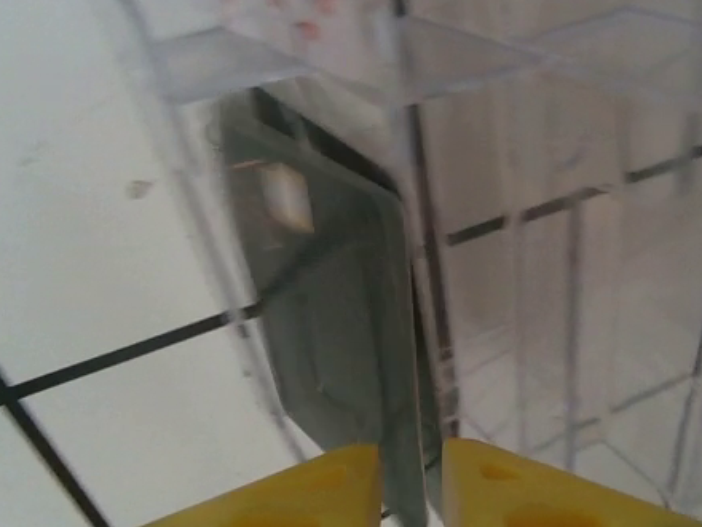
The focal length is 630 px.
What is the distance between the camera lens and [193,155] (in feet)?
0.407

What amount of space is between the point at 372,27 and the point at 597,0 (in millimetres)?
53

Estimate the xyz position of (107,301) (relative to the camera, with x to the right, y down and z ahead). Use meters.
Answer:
(-0.051, 0.008, 0.136)

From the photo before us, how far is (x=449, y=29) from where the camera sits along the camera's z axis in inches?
4.97

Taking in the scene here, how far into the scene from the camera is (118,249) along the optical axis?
13.0 cm

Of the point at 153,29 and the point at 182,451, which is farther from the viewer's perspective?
the point at 182,451

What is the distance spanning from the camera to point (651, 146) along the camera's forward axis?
0.161m

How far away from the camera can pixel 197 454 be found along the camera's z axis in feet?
0.551

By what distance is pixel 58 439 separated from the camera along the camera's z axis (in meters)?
0.151

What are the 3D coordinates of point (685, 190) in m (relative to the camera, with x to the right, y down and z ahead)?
(0.097, -0.021, 0.176)

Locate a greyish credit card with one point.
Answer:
[343,313]

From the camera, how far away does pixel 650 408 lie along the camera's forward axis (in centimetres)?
23.3

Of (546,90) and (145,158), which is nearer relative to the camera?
(145,158)

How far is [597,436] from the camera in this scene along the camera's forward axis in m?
0.232

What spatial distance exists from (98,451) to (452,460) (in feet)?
0.352

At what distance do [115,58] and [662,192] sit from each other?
0.476ft
